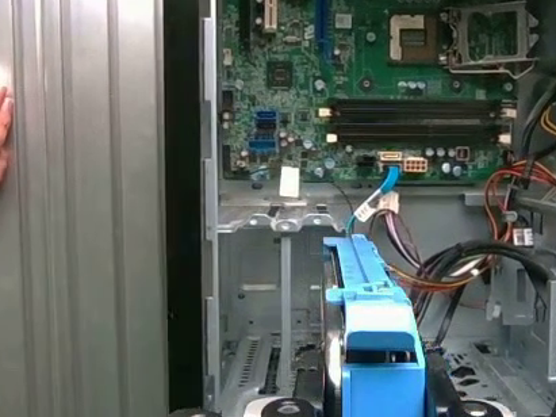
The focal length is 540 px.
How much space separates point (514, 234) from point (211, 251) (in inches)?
9.56

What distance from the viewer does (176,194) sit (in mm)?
292

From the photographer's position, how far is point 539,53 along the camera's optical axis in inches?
15.49

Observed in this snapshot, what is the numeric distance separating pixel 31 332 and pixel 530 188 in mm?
440

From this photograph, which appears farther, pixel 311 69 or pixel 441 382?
pixel 311 69

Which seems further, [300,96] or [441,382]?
[300,96]

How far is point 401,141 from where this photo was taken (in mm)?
430

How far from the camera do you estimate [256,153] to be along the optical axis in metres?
0.440

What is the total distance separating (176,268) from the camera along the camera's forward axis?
29.7 centimetres

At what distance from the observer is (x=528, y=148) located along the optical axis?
42.3 cm

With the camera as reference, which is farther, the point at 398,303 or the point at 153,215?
the point at 153,215

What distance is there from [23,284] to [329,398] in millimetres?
421

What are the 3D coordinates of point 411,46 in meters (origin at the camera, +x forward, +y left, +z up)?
(0.425, -0.110, 0.133)

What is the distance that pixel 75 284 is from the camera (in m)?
0.483

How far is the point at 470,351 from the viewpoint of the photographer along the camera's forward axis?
17.96 inches

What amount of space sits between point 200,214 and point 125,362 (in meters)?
0.252

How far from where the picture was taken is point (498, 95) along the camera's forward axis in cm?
42.5

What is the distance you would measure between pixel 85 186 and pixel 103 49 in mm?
117

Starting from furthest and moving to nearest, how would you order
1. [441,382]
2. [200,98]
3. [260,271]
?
[260,271] > [200,98] > [441,382]

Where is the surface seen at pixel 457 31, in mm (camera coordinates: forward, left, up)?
(416, -146, 144)

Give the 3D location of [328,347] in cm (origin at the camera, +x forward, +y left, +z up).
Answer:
(15.0, -1.4, -3.8)

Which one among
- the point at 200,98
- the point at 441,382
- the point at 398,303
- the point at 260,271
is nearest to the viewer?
the point at 441,382

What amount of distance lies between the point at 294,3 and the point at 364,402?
363 millimetres
